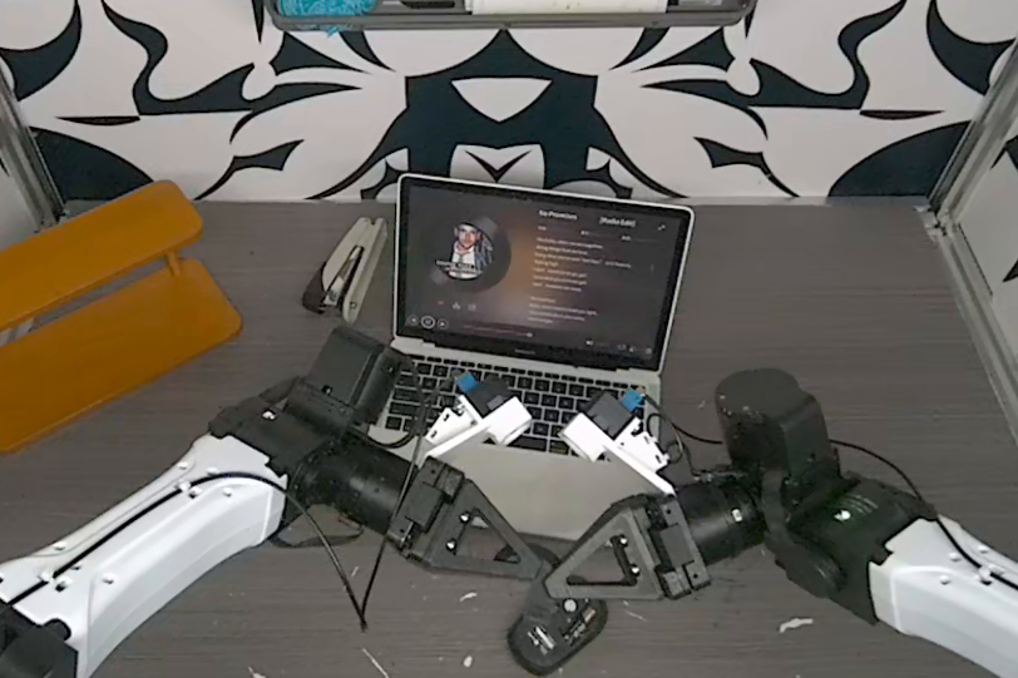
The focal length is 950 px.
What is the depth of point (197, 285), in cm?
113.2
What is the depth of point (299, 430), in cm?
63.4
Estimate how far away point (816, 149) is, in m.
1.206
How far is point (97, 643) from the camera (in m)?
0.460
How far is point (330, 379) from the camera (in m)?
0.675
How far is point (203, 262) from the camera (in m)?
1.136
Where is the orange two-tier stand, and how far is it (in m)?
(54, 318), 1.091 m
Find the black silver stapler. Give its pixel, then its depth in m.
(346, 281), 1.103 m
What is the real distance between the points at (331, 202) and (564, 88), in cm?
34.0
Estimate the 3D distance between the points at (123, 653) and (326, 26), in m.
0.628
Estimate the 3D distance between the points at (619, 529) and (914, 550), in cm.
18.4
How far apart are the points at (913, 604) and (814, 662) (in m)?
0.334
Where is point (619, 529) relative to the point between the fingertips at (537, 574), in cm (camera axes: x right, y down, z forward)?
5.6, -3.5, -1.2
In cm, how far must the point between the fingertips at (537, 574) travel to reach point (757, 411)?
19.1
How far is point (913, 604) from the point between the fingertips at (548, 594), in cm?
23.2
